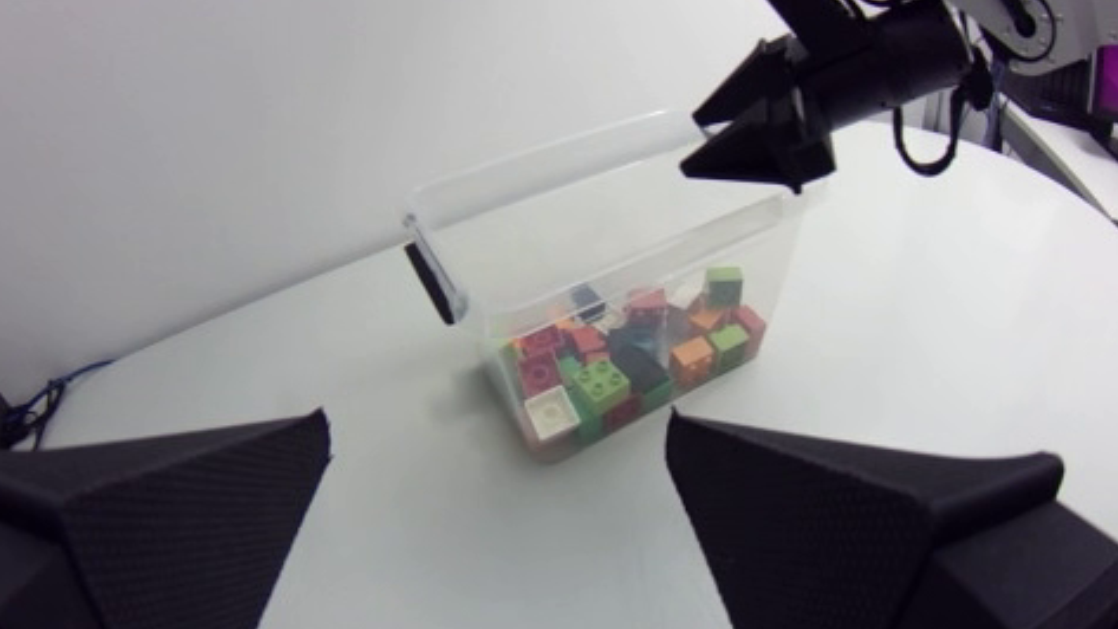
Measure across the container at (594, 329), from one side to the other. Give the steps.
Real size ≈ 23.0 cm
Opposite edges: (570, 138), (672, 398)
Apparent size = sqrt((672 - 570)^2 + (398 - 138)^2) = 279 px
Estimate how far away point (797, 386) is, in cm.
40.0
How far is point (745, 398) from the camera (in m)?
0.405
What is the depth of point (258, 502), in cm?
7.5
